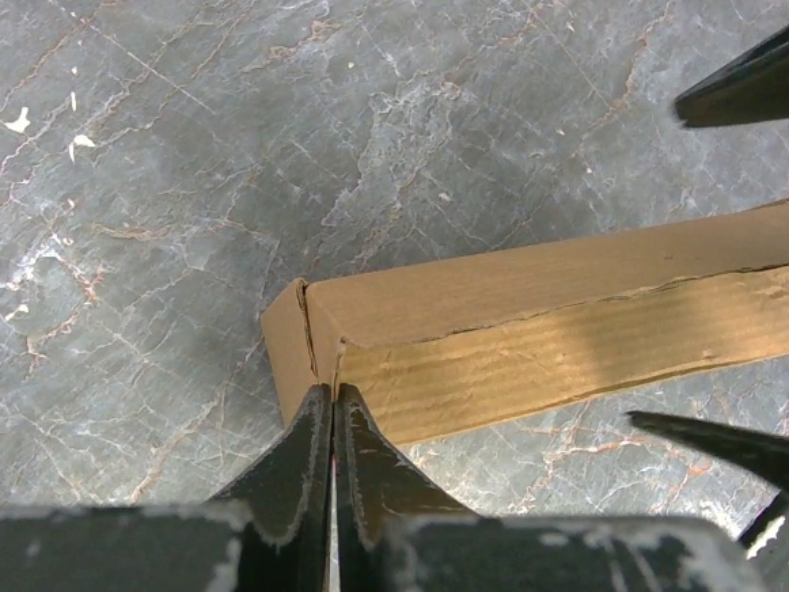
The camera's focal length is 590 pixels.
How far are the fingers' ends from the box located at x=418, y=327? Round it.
0.03 m
